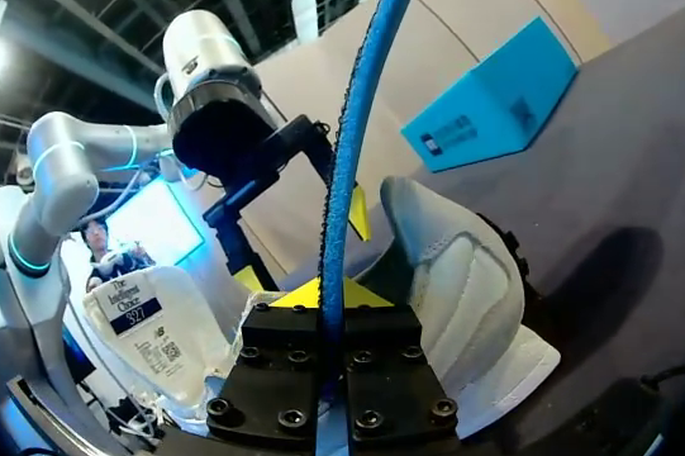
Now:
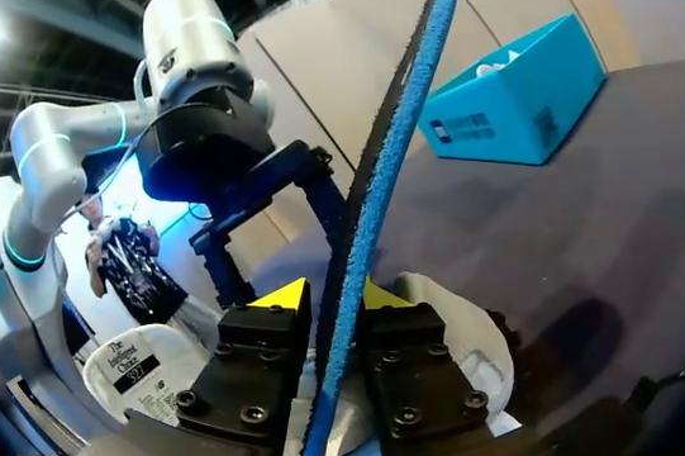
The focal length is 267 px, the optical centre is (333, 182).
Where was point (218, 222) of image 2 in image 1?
[230, 195]
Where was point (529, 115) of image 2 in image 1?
[506, 106]
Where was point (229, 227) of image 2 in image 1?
[241, 202]
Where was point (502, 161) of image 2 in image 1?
[489, 159]
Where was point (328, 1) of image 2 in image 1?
[320, 42]
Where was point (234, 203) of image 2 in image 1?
[246, 173]
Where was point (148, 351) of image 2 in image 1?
[151, 293]
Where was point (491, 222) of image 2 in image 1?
[483, 203]
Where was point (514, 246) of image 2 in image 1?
[505, 213]
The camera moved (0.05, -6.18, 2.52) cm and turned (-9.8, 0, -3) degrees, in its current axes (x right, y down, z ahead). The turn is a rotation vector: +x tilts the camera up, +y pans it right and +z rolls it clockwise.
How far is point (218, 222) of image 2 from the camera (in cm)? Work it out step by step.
In image 1: (230, 195)
Lens distortion: too large to triangulate
Depth ≈ 19.1 cm
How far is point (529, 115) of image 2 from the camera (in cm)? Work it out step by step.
In image 1: (506, 106)
Lens distortion: too large to triangulate
Depth ≈ 26.8 cm
